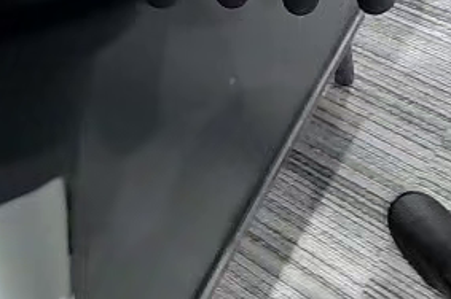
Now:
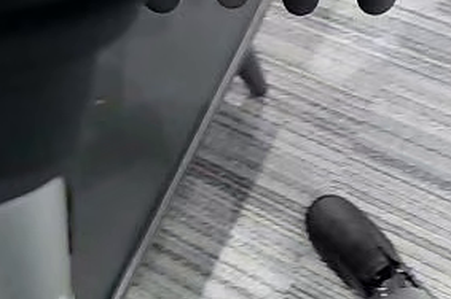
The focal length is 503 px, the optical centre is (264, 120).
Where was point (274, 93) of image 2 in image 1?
[360, 83]
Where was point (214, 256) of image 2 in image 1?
[292, 242]
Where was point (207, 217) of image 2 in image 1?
[287, 202]
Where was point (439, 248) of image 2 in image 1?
out of view
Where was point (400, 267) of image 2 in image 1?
out of view
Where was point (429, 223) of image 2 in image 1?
out of view
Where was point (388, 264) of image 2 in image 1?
out of view
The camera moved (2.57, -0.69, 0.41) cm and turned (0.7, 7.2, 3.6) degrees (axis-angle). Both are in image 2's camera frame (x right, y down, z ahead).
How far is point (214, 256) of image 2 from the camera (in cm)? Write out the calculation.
Same point in image 1: (292, 242)
Lens distortion: small
With the camera's turn undone = (292, 242) rotated by (-0.7, -7.2, -3.6) degrees = (237, 249)
Disparity in x = 237 − 214 = 23 px
Pixels from centre = 237 − 264 = -27 px
Depth = (focal length × move right − pixels from centre × move ahead) / disparity = (503 × 2.57 − (-27) × 0.41) / 23 = (1292.71 − (-11.07)) / 23 = 1303.78 / 23 = 56.7 cm
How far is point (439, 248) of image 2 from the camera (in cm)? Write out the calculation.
Same point in image 1: out of view, so can't triangulate
Depth by eye ≈ 53.0 cm
